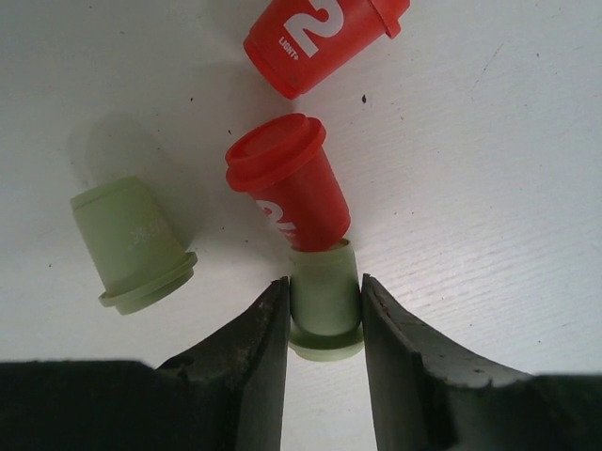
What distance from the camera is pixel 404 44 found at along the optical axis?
0.407ft

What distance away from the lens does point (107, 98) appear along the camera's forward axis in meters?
0.13

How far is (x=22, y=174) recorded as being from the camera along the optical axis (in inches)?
5.29

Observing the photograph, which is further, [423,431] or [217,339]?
[217,339]

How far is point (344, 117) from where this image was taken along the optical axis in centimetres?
13.3

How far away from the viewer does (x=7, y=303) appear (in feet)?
0.51

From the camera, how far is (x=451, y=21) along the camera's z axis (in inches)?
4.80

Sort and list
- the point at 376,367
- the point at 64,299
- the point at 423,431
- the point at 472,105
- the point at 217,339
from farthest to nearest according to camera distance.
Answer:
the point at 64,299
the point at 472,105
the point at 376,367
the point at 217,339
the point at 423,431

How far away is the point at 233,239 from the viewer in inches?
5.88

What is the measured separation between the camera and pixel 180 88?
12.6 cm

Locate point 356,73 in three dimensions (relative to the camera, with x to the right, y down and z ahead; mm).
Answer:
(19, -53, 127)

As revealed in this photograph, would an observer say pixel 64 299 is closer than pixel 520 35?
No

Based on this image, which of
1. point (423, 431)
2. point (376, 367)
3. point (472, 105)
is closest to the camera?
point (423, 431)

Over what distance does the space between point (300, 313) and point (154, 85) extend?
0.10 m

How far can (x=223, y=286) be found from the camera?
0.16 m

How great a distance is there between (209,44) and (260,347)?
9.7cm

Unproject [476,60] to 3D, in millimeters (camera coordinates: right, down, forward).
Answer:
(61, -58, 127)

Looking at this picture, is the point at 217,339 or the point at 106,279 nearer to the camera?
the point at 217,339

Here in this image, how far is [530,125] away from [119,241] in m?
0.15

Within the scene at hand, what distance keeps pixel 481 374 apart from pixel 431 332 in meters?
0.03

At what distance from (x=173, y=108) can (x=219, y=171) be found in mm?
27

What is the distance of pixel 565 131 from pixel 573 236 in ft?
0.15

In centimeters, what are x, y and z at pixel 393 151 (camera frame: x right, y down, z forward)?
(3.4, -2.8, 13.8)
